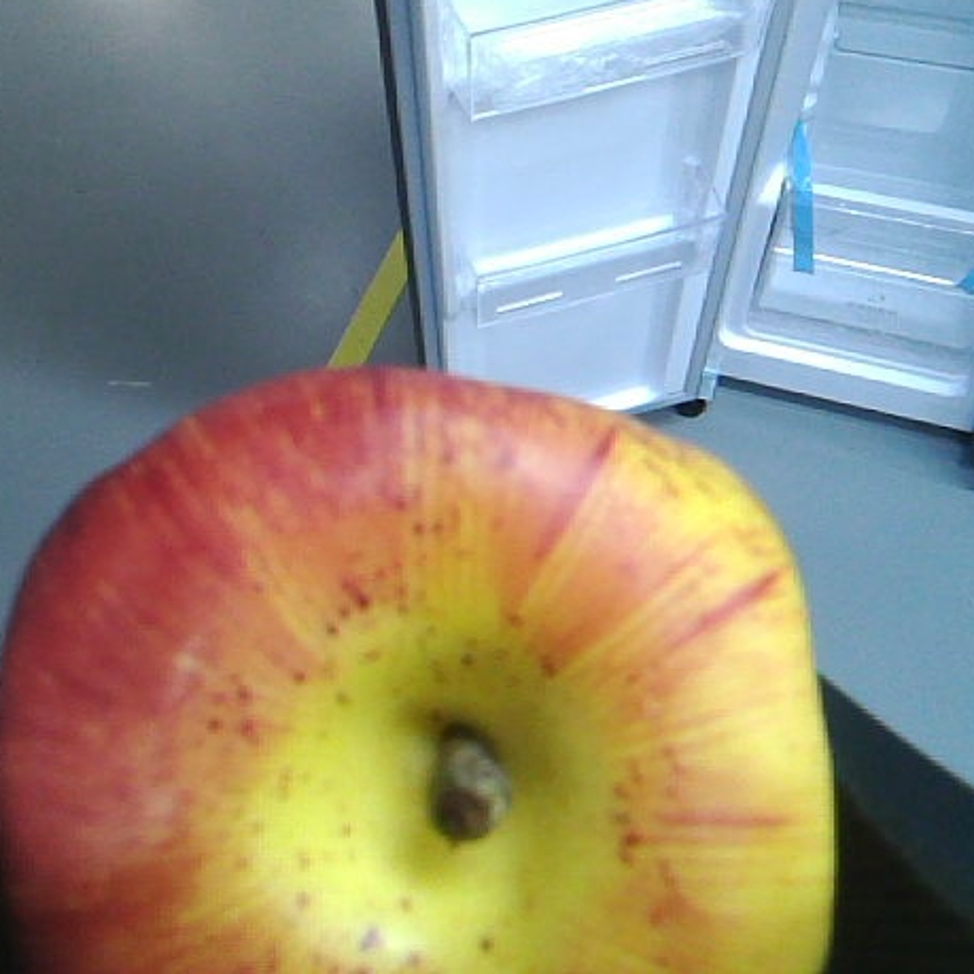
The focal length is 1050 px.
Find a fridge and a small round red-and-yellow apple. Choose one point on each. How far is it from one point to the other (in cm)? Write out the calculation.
Fridge: pixel (578, 105), depth ≈ 97.3 cm
Small round red-and-yellow apple: pixel (412, 667), depth ≈ 8.6 cm
Gap across the image ≈ 34.8 cm
Depth gap = 97.3 - 8.6 = 88.7 cm
Total distance = √(gap across the image² + depth gap²) = √(34.8² + 88.7²) = 95.3 cm
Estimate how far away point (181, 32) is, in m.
2.109
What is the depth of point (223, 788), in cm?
8.0
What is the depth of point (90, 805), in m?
0.079
